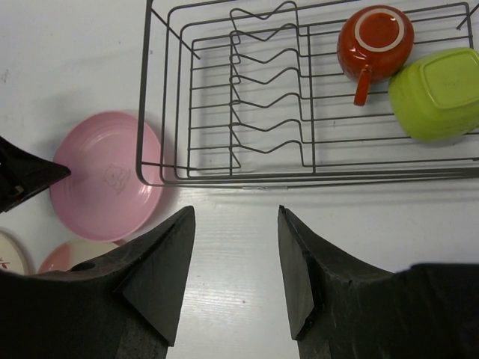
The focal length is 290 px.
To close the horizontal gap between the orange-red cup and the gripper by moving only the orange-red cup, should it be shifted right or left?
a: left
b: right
a: left
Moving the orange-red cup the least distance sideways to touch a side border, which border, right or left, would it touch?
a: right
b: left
a: right
